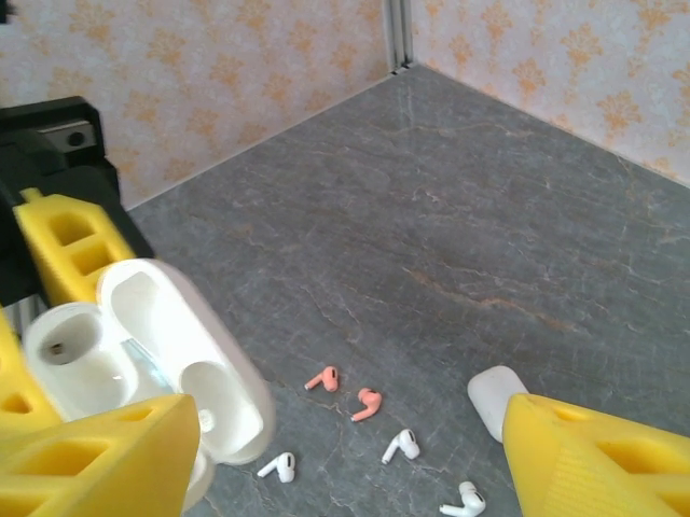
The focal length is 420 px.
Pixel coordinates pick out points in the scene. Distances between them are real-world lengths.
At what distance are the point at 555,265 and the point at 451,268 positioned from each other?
0.350 feet

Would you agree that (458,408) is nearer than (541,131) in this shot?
Yes

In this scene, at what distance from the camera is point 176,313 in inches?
4.17

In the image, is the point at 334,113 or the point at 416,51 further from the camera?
the point at 416,51

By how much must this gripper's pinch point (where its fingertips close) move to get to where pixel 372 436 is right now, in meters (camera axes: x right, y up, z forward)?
(0.019, -0.120, 0.264)

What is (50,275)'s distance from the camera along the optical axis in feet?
0.41

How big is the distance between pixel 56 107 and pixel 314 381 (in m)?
0.31

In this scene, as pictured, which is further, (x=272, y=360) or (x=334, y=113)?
(x=334, y=113)

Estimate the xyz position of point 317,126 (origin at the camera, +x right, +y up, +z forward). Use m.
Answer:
(-0.052, 0.211, 0.693)

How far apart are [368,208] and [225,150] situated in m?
0.35

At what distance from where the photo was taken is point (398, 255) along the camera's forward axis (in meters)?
0.48

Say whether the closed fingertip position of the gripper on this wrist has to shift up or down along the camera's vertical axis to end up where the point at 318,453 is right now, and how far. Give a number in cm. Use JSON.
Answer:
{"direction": "down", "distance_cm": 13.4}

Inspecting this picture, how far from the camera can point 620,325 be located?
1.257 feet

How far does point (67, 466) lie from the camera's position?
0.07 meters

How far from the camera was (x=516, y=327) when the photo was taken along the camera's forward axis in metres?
0.40

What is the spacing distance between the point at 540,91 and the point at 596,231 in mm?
260

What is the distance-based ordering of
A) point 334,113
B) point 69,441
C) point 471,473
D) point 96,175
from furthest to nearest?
point 334,113 > point 471,473 > point 96,175 > point 69,441

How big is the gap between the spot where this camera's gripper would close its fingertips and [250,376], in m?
0.03

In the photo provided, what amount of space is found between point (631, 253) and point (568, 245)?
59 millimetres

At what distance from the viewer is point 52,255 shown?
118 millimetres

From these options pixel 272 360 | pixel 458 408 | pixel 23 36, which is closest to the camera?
pixel 458 408

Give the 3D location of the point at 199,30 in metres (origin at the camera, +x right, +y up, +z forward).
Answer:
(-0.223, 0.335, 0.624)

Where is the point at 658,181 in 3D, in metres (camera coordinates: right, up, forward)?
(0.362, 0.086, 0.489)

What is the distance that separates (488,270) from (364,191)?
7.93 inches

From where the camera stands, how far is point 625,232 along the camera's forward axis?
450mm

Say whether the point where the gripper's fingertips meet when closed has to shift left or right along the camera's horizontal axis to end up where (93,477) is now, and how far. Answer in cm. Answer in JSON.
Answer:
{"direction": "left", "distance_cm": 3.7}

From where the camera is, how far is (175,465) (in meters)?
0.08
